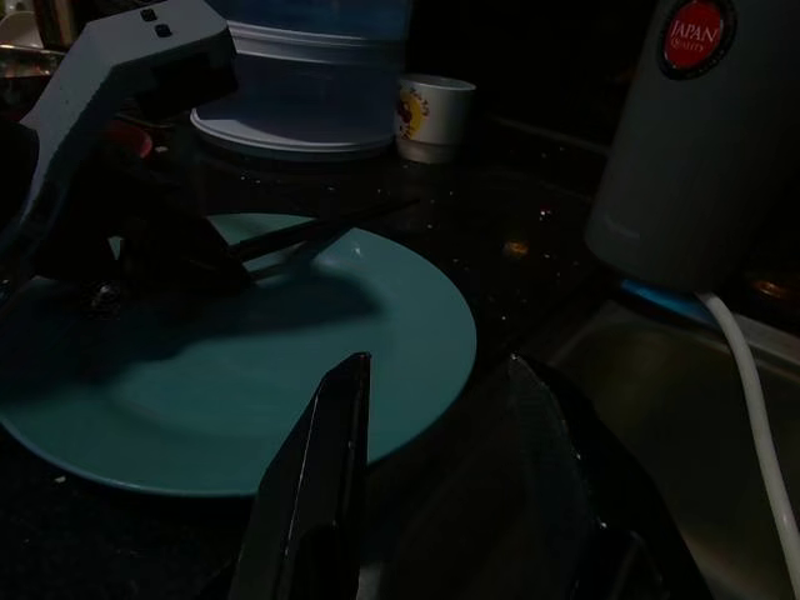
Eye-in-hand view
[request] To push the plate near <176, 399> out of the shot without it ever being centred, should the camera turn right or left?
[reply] right
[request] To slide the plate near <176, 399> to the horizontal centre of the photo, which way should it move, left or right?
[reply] right
